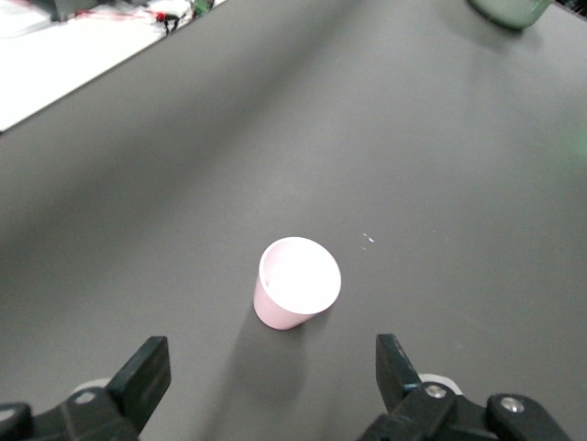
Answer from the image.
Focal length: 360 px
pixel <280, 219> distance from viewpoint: 17.7 inches
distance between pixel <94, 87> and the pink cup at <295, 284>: 15.1 inches
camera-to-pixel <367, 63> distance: 28.5 inches
